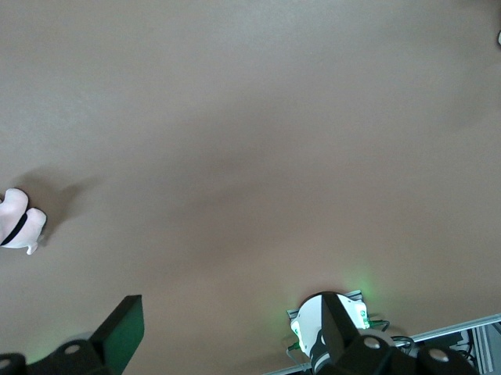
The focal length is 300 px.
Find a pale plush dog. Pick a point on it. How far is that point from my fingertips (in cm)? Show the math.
Where the fingertips would meet: at (232, 298), depth ≈ 16.4 cm
Pale plush dog: at (21, 226), depth ≈ 59.6 cm
Ahead = object depth - fingertip depth = 59.6 - 16.4 = 43.2 cm
Right of the fingertips ≈ -44.8 cm
Down from the fingertips ≈ 1.5 cm
Distance = sqrt(ahead^2 + right^2 + down^2) = sqrt(43.2^2 + (-44.8)^2 + 1.5^2) = 62.3 cm
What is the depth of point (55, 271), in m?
0.71
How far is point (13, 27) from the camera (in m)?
0.50
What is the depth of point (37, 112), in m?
0.56
